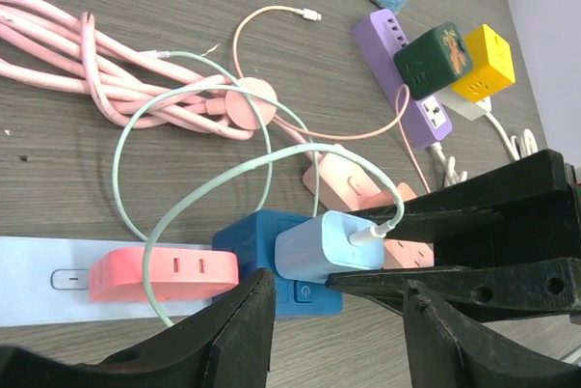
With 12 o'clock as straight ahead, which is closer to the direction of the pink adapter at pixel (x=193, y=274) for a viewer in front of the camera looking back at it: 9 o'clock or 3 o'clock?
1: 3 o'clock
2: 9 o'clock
1

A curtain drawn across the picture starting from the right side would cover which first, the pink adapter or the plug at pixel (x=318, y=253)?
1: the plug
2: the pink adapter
1

